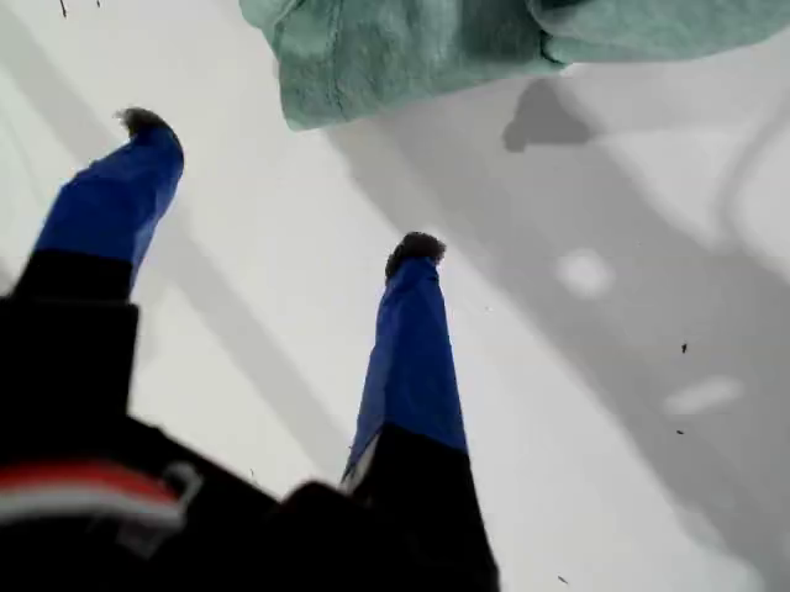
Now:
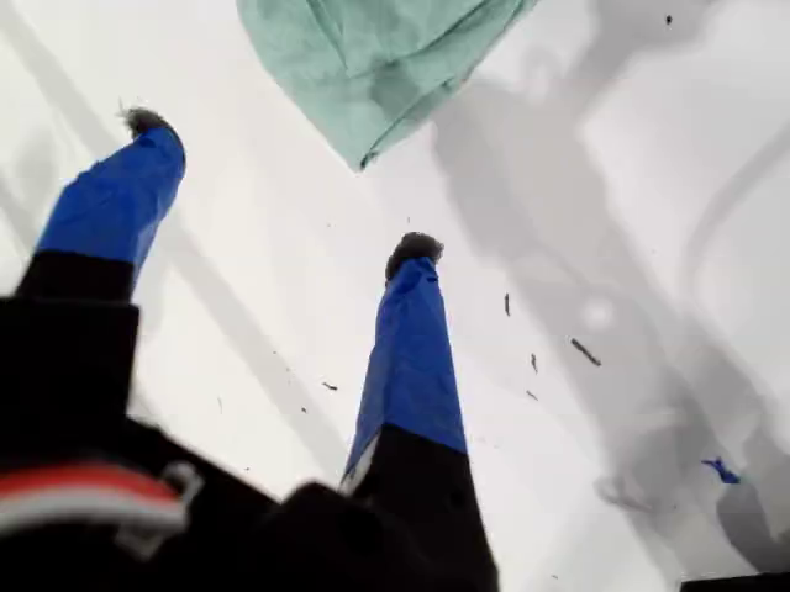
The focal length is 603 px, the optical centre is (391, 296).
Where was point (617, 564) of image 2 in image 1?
out of view
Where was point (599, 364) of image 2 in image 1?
out of view
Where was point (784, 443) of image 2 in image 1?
out of view
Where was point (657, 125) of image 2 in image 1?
out of view
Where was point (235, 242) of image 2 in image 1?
[269, 328]
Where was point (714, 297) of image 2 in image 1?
out of view
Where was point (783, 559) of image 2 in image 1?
out of view
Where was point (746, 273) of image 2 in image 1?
out of view
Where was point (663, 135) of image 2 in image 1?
out of view
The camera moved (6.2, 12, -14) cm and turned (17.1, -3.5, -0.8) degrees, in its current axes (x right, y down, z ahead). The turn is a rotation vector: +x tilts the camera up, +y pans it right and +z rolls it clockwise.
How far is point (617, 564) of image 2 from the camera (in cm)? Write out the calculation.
Match in image 1: out of view, so can't triangulate
Depth by eye ≈ 29.4 cm
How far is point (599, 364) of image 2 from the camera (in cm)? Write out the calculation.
Match in image 1: out of view, so can't triangulate
Depth by eye ≈ 27.4 cm
